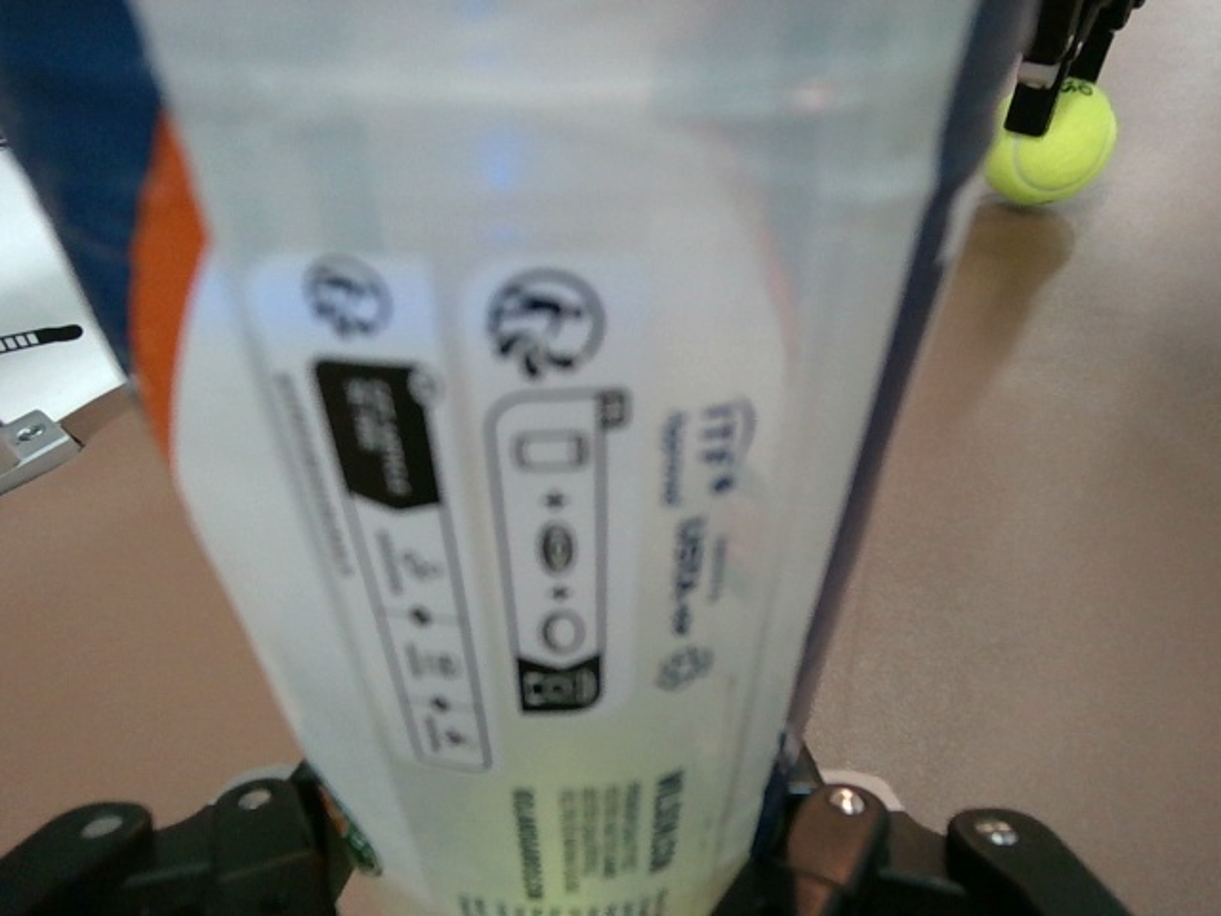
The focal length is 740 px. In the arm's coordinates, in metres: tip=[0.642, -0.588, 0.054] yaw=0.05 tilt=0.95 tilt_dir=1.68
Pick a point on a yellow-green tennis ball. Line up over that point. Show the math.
Yellow-green tennis ball: at (1033, 170)
Where the gripper would land: (598, 848)
Error right in the image ≈ 0.245 m
Error up in the image ≈ 0.330 m
Image right, in the arm's axes = (cos(yaw), sin(yaw)) = (cos(0.05), sin(0.05)) = (0.999, 0.050)
Image up, in the arm's axes = (-sin(yaw), cos(yaw)) = (-0.050, 0.999)
Move = error right × image right + error up × image up = 0.245 × (0.999, 0.050) + 0.330 × (-0.050, 0.999) = (0.228, 0.342) m
Target = tip + move = (0.642, -0.588) + (0.228, 0.342) = (0.870, -0.246) m
Distance to move = √(0.228² + 0.342²) = 0.411 m
Lined up to begin with (within 0.02 m)? 0.411 ≥ 0.02, so no
